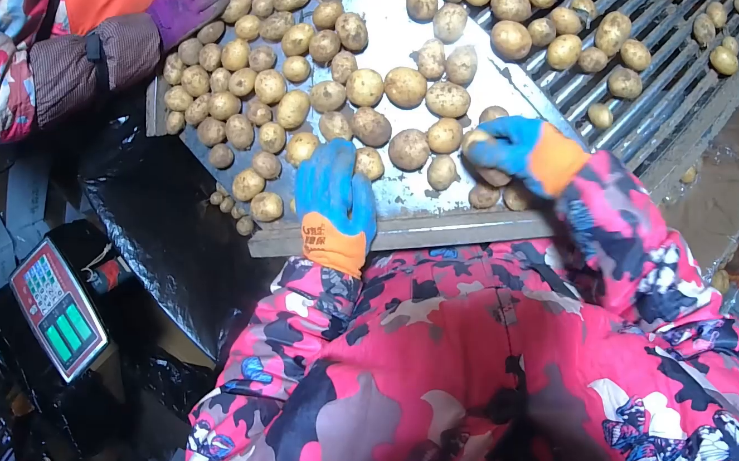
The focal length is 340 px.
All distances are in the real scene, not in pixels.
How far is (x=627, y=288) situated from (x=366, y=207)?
291 mm

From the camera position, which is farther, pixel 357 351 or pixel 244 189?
pixel 244 189

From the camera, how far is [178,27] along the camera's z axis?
1.246 feet

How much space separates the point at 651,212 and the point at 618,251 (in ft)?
0.17

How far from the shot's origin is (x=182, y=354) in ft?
3.63

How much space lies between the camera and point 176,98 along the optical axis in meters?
0.45

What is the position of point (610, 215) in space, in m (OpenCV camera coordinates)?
(0.218, -0.012, 0.257)

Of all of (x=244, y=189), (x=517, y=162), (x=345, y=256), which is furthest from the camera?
(x=244, y=189)

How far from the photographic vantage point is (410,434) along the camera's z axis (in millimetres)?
148

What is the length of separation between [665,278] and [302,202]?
0.41 metres

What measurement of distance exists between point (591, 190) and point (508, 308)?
164 mm

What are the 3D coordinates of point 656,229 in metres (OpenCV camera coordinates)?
(0.260, 0.001, 0.234)

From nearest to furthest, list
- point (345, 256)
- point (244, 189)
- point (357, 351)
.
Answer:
point (357, 351) < point (345, 256) < point (244, 189)

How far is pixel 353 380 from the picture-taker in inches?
6.96

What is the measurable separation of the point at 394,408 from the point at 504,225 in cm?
31.1

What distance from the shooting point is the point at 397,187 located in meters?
0.47

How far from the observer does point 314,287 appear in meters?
0.38

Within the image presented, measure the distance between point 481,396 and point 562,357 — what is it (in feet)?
0.18

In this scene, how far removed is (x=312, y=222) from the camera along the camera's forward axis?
15.86 inches

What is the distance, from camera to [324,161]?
15.99 inches

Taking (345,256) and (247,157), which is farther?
(247,157)

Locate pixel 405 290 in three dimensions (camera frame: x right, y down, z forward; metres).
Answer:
(0.041, 0.070, 0.393)
